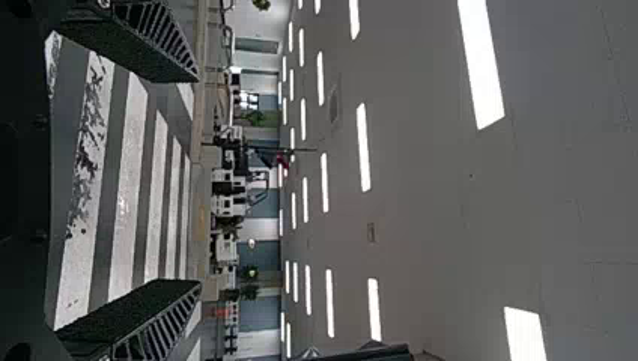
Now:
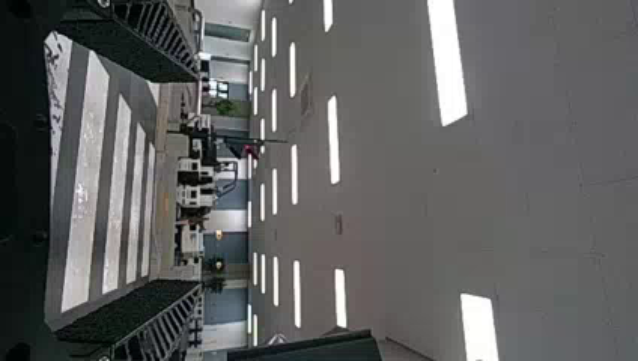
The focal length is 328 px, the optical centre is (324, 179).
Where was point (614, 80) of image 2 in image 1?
out of view
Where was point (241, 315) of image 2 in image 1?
[275, 323]
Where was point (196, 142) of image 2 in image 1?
[228, 153]
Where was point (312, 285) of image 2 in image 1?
[344, 294]
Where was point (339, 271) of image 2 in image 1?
[372, 280]
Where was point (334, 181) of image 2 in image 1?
[365, 188]
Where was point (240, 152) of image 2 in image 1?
[270, 162]
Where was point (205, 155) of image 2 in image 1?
[237, 166]
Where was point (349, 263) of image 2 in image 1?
[383, 273]
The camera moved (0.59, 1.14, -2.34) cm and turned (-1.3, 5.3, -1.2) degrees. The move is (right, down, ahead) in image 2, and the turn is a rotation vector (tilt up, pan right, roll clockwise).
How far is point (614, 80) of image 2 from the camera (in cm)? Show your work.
Same point in image 1: out of view, so can't triangulate
Depth by eye ≈ 134.7 cm
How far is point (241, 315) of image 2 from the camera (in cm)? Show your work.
Same point in image 1: (275, 323)
Lens distortion: small
With the camera's turn undone = (275, 323) rotated by (1.3, -5.3, 1.2) degrees = (241, 315)
Shift in x = 241 - 241 = 0 px, too small to triangulate
Depth by eye ≈ 1340.4 cm
